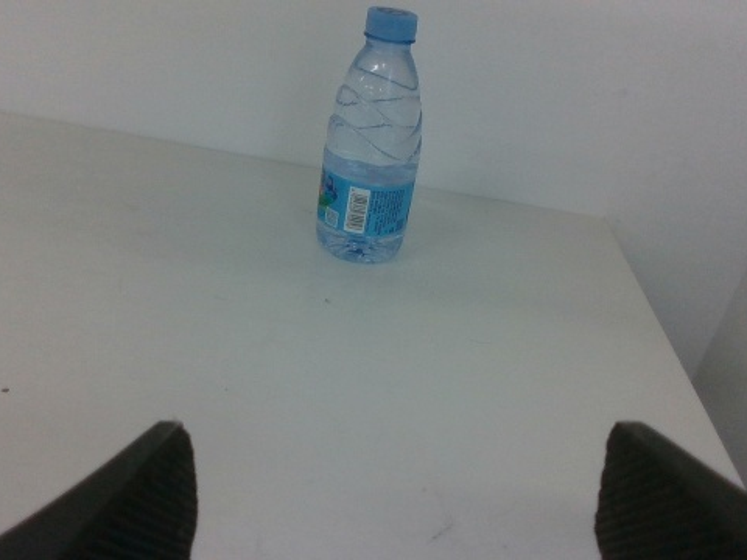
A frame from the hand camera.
three-part TCP move to the bottle - 0.00 metres to the left; 0.01 metres up; 0.35 metres forward
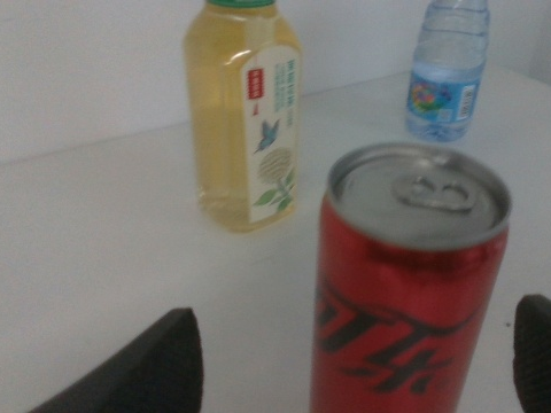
three-part TCP move to the bottle located at 241,41 - 0.06 metres to the left; 0.05 metres up; 0.22 metres forward
